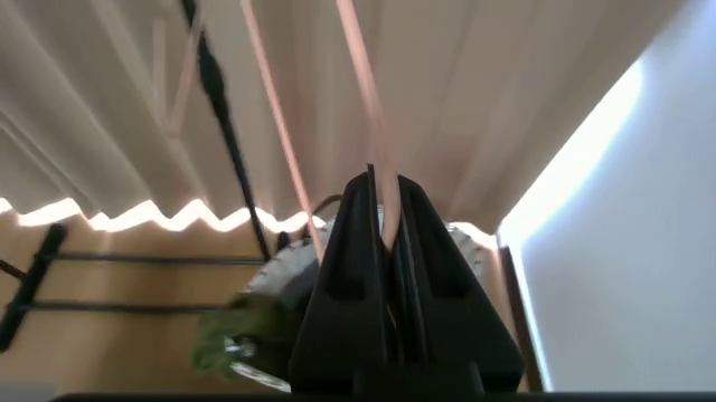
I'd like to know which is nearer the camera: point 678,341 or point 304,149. point 678,341
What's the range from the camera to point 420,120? 90 cm
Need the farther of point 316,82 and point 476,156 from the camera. point 476,156
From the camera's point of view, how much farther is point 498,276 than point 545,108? 40 cm
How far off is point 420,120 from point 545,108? 30 cm
